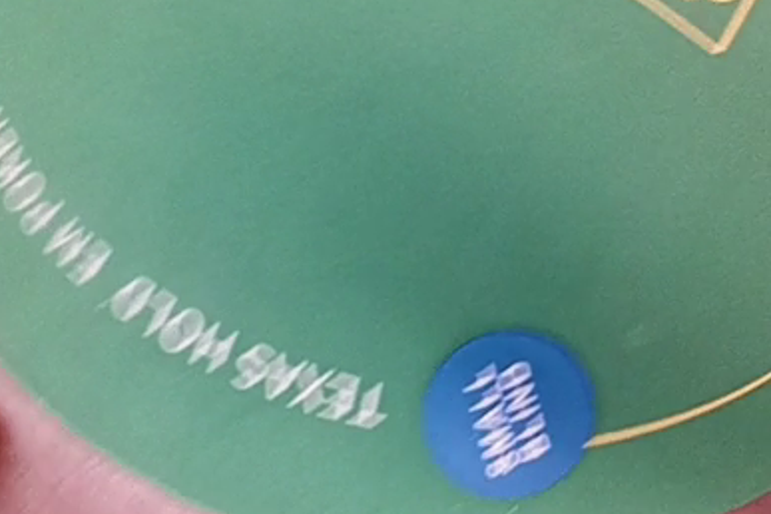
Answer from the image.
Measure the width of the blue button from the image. I'd put it at 4.8 cm.
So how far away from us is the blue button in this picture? The camera is 18.9 cm from the blue button.
